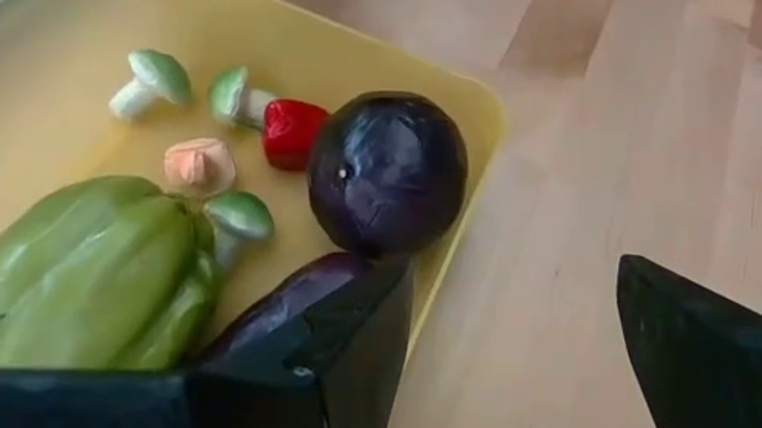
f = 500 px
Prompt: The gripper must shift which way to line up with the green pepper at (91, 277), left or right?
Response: Going by the photo, left.

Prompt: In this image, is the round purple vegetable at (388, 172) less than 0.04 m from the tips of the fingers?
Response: no

